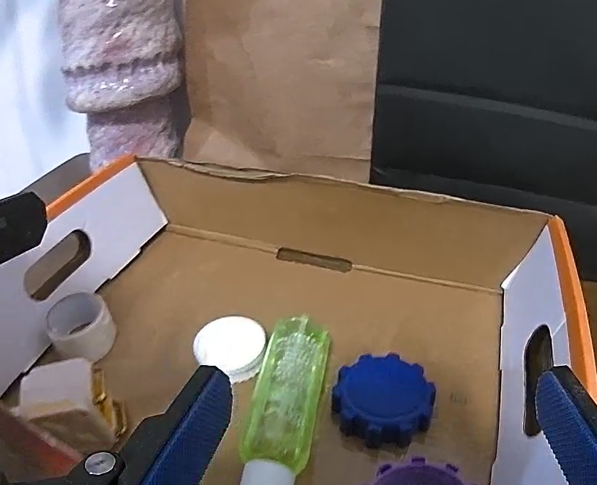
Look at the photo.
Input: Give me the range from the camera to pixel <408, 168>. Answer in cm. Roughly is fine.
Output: 32 cm
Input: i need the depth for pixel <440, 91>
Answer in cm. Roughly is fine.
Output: 28 cm
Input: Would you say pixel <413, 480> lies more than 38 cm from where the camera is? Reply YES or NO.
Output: NO
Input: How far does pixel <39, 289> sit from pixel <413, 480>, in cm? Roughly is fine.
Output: 25 cm
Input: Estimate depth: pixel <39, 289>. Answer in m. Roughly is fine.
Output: 0.26 m
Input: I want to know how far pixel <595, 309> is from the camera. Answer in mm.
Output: 272 mm
